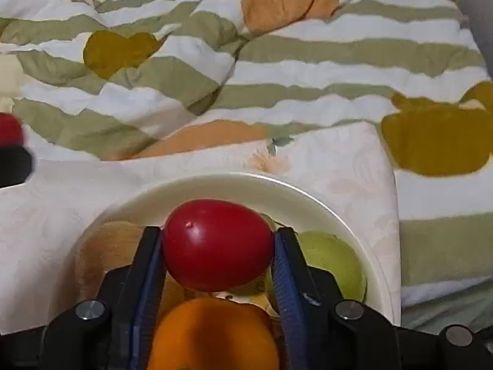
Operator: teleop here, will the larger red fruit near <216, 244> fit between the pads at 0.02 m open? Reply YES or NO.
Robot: NO
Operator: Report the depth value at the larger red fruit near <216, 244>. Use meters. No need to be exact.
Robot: 0.10 m
